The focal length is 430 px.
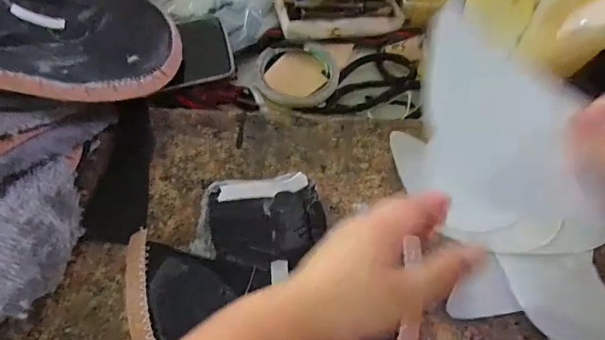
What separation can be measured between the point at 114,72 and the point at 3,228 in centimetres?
16.4

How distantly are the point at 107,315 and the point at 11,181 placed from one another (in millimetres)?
137

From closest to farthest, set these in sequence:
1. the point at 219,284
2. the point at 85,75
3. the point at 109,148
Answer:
1. the point at 219,284
2. the point at 85,75
3. the point at 109,148

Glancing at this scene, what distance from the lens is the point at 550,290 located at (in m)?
0.347

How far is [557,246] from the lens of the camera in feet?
1.183

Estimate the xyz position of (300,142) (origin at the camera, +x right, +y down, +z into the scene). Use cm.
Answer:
(-0.2, -2.7, 42.1)

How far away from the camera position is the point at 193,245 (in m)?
0.358

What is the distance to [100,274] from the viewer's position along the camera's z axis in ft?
1.165

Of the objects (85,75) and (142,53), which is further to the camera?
(142,53)

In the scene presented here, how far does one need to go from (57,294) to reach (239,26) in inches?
13.55

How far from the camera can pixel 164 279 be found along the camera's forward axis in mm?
332

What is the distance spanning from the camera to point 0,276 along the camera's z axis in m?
0.330

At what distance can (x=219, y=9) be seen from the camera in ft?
1.709

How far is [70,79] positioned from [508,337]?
16.37 inches

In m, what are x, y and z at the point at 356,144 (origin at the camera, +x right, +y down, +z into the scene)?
(0.052, -0.024, 0.419)

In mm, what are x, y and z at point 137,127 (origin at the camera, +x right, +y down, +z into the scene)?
(-165, -42, 429)

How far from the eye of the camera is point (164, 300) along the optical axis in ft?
1.049

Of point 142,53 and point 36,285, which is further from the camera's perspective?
point 142,53

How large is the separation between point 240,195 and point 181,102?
0.552 ft

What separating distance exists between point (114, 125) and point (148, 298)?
19.0 cm

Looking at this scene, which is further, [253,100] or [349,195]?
[253,100]

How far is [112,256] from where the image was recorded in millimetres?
363

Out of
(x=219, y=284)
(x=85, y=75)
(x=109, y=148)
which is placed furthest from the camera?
(x=109, y=148)
